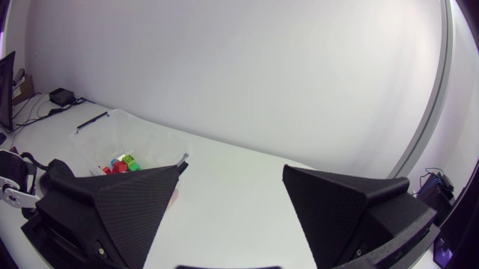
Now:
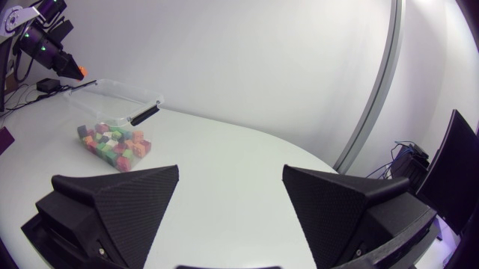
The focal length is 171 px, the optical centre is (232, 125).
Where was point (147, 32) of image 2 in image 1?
[168, 45]
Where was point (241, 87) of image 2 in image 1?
[280, 115]
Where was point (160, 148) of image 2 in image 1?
[187, 193]
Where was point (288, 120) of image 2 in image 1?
[327, 150]
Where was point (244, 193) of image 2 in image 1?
[279, 248]
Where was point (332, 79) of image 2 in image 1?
[377, 107]
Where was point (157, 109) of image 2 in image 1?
[184, 164]
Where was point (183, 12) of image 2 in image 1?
[211, 21]
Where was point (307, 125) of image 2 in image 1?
[345, 155]
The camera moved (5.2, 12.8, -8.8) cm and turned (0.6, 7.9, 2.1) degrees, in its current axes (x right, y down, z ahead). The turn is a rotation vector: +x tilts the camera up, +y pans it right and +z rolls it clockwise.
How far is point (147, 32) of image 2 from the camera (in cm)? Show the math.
In image 1: (168, 45)
Lens distortion: too large to triangulate
Depth ≈ 60.2 cm
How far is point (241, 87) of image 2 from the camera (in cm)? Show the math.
In image 1: (280, 115)
Lens distortion: small
Without the rotation = (280, 115) rotated by (-0.6, -7.9, -2.1) degrees = (255, 116)
Disparity in y = 116 − 87 = 29 px
Pixels from centre = 116 − 125 = -9 px
Depth = (focal length × move down − pixels from centre × move ahead) / disparity = (171 × 12.8 − (-9) × (-8.8)) / 29 = (2188.8 − 79.2) / 29 = 2109.6 / 29 = 72.7 cm
